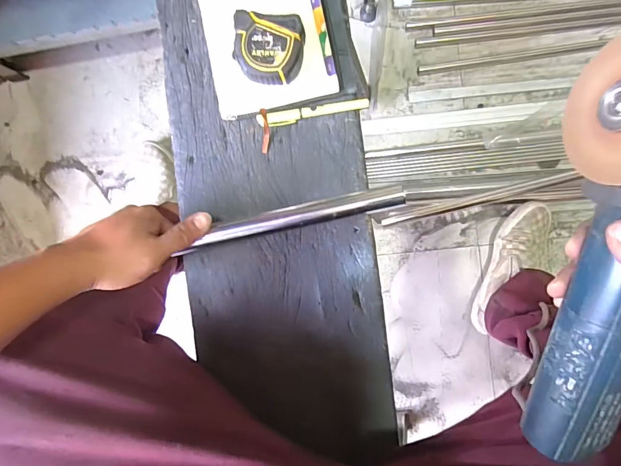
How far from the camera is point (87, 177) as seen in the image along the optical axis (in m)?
0.94

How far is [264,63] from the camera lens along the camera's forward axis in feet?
1.43

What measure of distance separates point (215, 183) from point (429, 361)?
25.21 inches

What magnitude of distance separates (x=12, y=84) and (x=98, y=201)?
0.33 m

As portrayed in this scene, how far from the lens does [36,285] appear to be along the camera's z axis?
1.138 ft

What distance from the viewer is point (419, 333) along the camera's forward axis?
0.87 metres

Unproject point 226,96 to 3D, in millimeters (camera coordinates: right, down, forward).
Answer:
(-104, -170, 488)

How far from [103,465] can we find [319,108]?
430 mm

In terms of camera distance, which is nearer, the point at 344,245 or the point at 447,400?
the point at 344,245

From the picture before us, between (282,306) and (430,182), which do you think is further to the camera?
(430,182)

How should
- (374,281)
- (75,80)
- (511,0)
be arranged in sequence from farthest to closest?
(75,80), (511,0), (374,281)

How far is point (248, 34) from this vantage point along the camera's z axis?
436 millimetres

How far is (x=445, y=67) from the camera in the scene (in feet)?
2.79

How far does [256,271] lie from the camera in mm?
506

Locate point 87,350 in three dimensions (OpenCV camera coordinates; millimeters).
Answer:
(-246, 131, 443)

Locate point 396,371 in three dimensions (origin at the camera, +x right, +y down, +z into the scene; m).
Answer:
(0.198, 0.315, 0.870)

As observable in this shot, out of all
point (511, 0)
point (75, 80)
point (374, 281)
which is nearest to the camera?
point (374, 281)

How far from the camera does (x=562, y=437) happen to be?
275mm

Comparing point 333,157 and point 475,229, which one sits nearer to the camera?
point 333,157

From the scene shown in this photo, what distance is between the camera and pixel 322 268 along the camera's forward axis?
49.3 cm

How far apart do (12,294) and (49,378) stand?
103mm

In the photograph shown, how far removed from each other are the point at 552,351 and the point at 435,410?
667 millimetres
